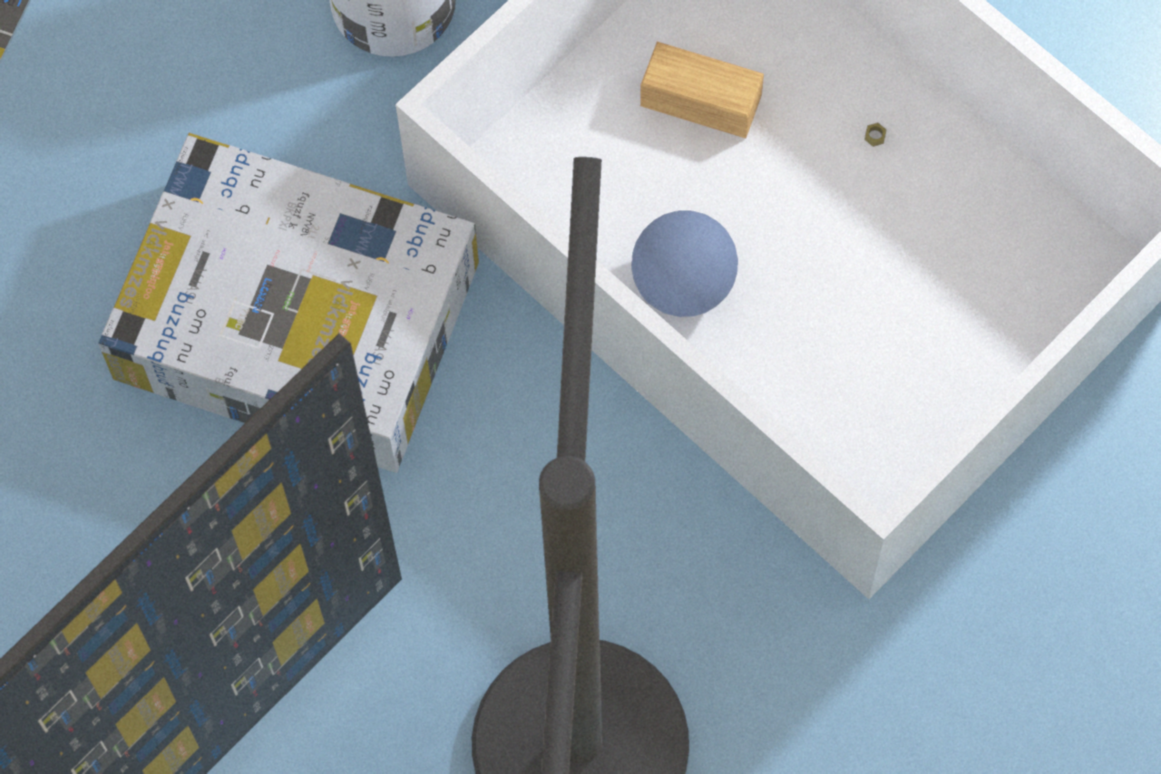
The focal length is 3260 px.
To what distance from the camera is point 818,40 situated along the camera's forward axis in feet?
6.952

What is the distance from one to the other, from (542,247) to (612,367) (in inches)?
4.46

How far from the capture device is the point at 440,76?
198.3cm

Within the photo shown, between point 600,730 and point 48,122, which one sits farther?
point 48,122

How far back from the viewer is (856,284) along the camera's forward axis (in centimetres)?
205.8

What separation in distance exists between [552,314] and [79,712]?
548 mm

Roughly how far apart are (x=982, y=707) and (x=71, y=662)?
64.5 cm

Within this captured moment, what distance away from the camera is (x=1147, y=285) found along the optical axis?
1.974 meters

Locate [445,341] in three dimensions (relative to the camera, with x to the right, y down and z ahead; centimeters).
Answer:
(-8.4, -2.9, 204.2)

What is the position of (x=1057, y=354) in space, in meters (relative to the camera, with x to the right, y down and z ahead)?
(0.280, -0.019, 1.915)

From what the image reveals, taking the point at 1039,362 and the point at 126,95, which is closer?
the point at 1039,362

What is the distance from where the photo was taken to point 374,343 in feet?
6.504

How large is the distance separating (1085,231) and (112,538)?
2.108 feet

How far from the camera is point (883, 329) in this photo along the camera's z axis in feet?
6.717

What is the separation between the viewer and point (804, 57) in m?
2.115

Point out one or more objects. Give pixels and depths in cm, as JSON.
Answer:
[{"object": "ball", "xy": [684, 263], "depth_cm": 199.6}, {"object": "nut", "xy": [875, 140], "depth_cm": 208.6}]

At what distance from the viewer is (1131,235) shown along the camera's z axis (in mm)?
2058
